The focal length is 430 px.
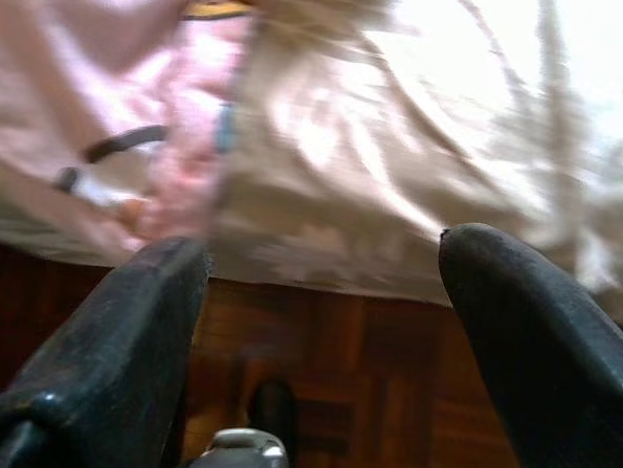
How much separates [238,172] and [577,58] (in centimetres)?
27.7

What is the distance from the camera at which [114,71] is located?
0.847 feet

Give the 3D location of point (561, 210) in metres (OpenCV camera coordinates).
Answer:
(0.195, -0.018, 0.322)

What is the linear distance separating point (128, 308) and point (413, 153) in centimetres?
28.0

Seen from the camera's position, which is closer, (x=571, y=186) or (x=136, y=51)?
(x=136, y=51)

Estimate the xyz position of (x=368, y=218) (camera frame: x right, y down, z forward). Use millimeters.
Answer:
(43, -12, 320)

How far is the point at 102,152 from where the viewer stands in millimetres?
278

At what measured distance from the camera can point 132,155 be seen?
28.2 cm

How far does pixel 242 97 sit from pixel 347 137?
0.080 metres

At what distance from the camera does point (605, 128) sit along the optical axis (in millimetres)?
321

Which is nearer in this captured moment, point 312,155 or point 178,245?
point 178,245

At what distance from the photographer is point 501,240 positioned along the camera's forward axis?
0.083m

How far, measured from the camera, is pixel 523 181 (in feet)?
1.047

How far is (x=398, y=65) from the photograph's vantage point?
30.5 centimetres

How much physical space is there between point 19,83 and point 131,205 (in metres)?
0.098

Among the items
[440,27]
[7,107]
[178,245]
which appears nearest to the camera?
[178,245]

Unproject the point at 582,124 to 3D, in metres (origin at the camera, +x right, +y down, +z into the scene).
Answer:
(0.211, -0.086, 0.319)

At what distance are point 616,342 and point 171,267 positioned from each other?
72 millimetres

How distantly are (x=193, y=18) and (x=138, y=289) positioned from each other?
0.265 meters

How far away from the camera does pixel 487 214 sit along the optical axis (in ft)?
1.042

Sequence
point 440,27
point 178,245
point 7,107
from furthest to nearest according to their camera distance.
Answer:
point 440,27
point 7,107
point 178,245

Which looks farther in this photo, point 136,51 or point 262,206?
point 262,206

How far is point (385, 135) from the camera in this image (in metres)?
0.310
